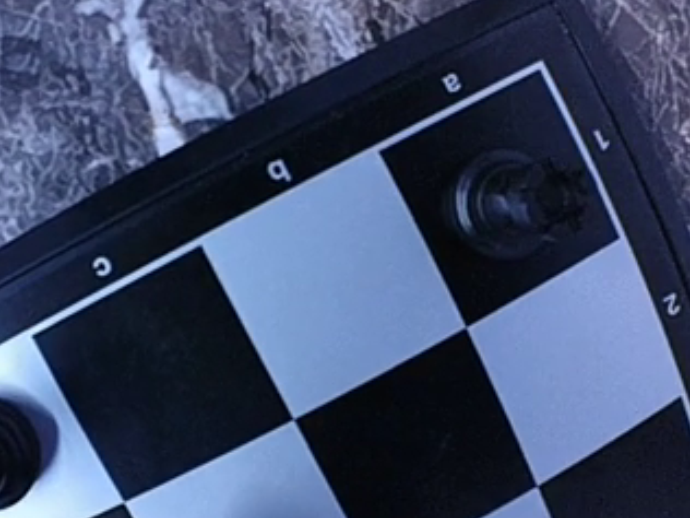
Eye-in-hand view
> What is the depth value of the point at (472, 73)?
12.0 cm.
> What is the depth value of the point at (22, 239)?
11.3 cm.
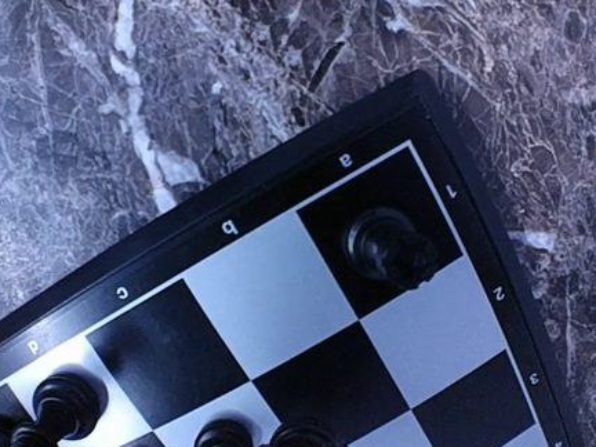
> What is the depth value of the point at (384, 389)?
11.9 cm.
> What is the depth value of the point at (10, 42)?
11.6 cm.
